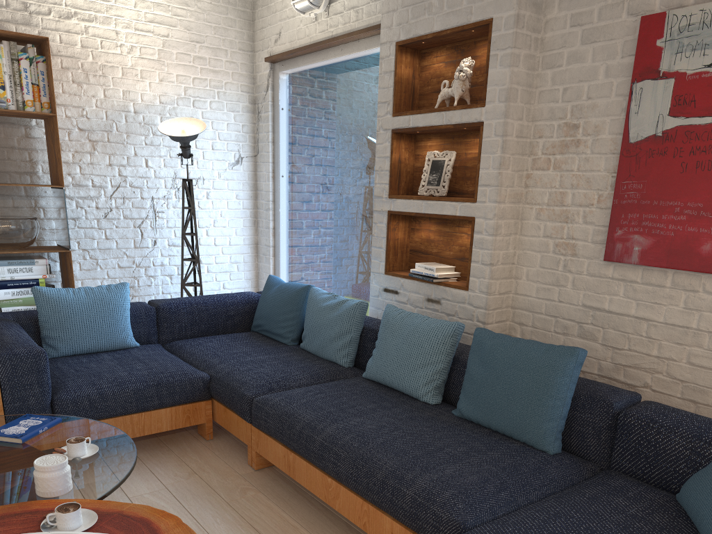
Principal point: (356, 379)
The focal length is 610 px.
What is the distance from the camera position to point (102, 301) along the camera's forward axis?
11.5ft

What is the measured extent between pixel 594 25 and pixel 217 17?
3.11 meters

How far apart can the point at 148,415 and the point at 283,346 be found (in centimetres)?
98

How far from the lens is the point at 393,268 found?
144 inches

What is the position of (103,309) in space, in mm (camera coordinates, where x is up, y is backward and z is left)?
(409, -3493, 1452)

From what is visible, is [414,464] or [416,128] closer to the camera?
[414,464]

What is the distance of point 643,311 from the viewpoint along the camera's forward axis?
2.59 meters

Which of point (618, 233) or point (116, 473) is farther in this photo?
point (618, 233)

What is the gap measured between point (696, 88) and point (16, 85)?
12.0 feet

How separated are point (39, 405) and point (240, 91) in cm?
318

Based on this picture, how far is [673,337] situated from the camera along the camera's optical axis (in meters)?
2.51

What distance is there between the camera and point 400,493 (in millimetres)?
2126

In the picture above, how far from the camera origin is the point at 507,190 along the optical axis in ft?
9.58

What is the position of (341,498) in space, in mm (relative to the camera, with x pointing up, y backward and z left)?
(-481, -2455, 61)

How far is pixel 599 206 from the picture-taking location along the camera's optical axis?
2677mm

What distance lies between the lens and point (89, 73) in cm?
415

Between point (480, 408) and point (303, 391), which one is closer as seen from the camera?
point (480, 408)

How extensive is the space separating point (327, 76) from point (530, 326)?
8.01 ft

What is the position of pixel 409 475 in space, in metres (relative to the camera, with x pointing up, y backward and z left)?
(-0.34, -2.16, -0.19)

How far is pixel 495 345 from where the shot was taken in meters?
2.56

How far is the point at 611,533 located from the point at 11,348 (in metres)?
2.57

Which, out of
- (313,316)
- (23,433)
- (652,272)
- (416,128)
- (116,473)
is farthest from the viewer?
(313,316)

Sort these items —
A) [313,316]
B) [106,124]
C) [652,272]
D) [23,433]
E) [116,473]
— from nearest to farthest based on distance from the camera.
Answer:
[116,473], [23,433], [652,272], [313,316], [106,124]
